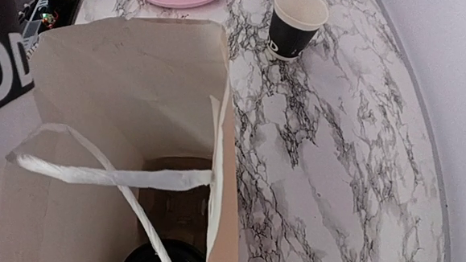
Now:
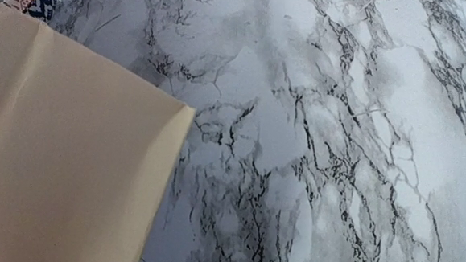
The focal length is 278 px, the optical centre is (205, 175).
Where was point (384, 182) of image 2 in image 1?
[253, 179]
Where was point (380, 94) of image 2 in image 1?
[255, 145]
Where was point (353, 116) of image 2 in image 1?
[243, 154]
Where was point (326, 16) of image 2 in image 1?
[237, 106]
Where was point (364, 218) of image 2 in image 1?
[245, 191]
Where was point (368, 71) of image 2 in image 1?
[251, 135]
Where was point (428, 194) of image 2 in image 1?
[271, 183]
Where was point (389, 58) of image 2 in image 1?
[262, 129]
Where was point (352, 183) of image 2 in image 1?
[241, 179]
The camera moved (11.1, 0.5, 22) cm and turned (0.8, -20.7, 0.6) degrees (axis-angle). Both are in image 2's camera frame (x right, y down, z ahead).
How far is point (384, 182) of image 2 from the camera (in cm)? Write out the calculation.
Same point in image 1: (253, 179)
Lens distortion: too large to triangulate
Estimated depth ≈ 11.9 cm
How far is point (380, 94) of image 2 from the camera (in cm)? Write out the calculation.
Same point in image 1: (255, 145)
Lens distortion: too large to triangulate
Estimated depth ≈ 13.0 cm
